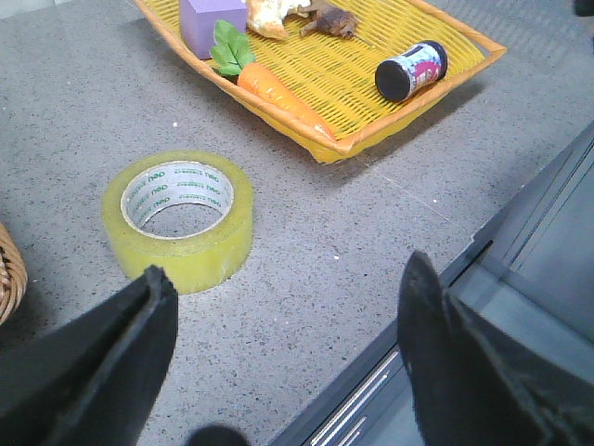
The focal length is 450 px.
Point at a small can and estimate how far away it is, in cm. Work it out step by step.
Location: (401, 74)
Edges: (377, 88), (445, 52)
Span in the image = √((445 − 377)² + (88 − 52)²) = 77 px
True span ≈ 8.7 cm
Depth = focal length × true span ÷ span in the image = 450 × 8.7 ÷ 77 = 50.8 cm
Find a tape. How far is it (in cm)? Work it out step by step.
Location: (197, 260)
Edges: (103, 222), (251, 222)
Span in the image = 251 − 103 = 148 px
True span ≈ 10.5 cm
Depth = focal length × true span ÷ span in the image = 450 × 10.5 ÷ 148 = 31.9 cm
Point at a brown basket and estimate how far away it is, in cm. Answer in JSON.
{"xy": [13, 273], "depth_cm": 27.0}
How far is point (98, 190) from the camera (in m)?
0.409
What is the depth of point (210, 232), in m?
0.324
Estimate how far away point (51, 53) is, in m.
0.558
